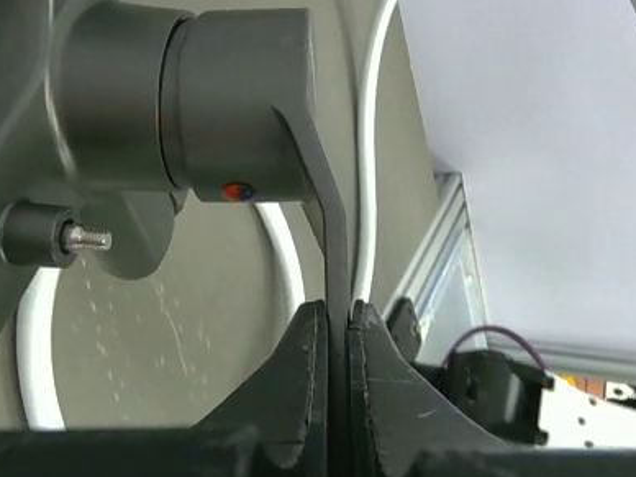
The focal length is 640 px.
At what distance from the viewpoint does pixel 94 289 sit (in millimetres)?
324

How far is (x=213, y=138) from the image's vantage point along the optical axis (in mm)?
147

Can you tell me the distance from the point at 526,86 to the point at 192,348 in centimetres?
48.6

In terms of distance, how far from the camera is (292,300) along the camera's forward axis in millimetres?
450

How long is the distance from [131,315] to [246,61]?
0.231 metres

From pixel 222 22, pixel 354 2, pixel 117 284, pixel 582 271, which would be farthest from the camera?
pixel 582 271

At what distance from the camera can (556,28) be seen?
0.636 m

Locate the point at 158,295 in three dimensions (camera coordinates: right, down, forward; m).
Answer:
(-0.090, 0.032, 0.363)

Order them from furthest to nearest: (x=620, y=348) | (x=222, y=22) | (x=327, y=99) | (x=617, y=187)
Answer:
1. (x=620, y=348)
2. (x=617, y=187)
3. (x=327, y=99)
4. (x=222, y=22)

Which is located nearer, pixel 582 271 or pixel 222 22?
pixel 222 22

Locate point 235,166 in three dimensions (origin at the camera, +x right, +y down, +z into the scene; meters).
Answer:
(-0.019, -0.017, 0.150)

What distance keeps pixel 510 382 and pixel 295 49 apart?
0.430 m

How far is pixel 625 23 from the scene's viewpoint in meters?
0.604

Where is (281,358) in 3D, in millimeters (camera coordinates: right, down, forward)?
(-6, 20, 110)

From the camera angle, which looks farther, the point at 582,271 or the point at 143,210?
the point at 582,271

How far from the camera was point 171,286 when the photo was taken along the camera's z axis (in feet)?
1.220

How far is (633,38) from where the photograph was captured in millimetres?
610

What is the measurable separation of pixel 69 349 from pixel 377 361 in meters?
0.247

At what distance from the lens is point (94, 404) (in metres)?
0.327

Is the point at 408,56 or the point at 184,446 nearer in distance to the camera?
the point at 184,446

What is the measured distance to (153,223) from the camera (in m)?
0.206

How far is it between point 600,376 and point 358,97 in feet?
1.823

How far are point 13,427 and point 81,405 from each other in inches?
1.46
